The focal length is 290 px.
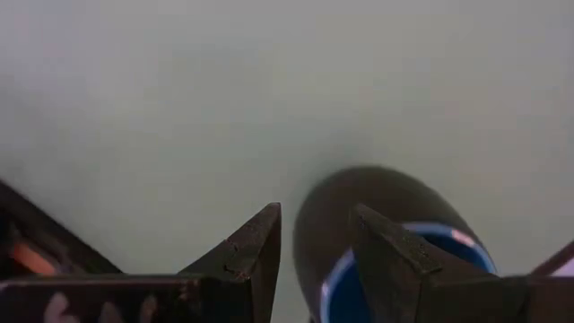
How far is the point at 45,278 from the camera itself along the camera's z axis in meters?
0.036

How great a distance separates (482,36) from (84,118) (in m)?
0.300

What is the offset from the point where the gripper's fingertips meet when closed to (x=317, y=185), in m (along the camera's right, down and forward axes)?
(0.013, -0.002, 0.124)

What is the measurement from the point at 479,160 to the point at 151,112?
0.261 metres

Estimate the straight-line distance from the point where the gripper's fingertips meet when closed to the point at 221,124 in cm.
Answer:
13.5

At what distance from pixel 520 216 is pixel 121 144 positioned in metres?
0.337

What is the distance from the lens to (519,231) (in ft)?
0.833

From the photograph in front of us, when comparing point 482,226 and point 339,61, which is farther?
point 482,226

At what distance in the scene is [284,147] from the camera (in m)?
0.226

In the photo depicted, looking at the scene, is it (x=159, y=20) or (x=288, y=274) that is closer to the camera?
(x=159, y=20)

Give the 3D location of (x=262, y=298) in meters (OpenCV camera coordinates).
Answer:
(-0.007, 0.033, 0.072)

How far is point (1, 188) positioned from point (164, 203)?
4.74 inches

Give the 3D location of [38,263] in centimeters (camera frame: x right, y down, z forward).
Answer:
(-19.0, 7.5, 21.7)

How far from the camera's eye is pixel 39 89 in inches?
8.16

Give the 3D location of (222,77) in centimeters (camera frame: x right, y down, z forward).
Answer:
(-4.8, -6.3, 21.1)

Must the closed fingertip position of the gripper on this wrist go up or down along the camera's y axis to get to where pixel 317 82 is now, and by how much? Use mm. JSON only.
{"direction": "up", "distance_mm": 80}

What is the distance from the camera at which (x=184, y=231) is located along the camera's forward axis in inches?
9.53

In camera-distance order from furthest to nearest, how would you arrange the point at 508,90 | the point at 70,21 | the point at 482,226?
the point at 482,226 > the point at 508,90 > the point at 70,21

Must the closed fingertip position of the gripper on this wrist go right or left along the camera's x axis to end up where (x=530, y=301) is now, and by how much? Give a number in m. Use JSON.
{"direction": "right", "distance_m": 0.020}

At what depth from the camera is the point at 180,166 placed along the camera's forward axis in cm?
22.7

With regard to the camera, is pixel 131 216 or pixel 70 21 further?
pixel 131 216

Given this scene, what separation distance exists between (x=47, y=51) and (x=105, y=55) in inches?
1.56

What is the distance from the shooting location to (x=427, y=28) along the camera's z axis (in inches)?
8.16

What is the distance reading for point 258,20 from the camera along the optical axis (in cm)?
20.2

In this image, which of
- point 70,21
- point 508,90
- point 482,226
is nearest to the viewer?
point 70,21

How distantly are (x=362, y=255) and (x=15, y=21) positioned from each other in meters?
0.264

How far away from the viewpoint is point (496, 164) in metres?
0.237
